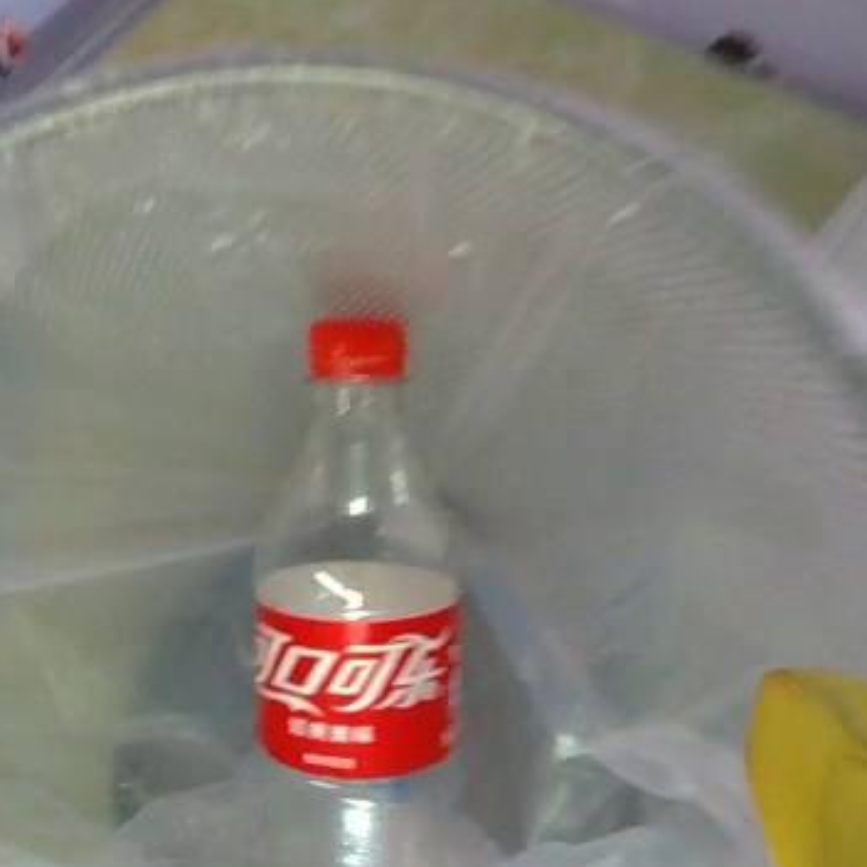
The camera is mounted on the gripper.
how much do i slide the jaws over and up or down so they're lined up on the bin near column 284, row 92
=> Approximately 1.4 centimeters to the left and 3.3 centimeters up.
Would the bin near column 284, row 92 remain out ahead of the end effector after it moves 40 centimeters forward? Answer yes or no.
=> no
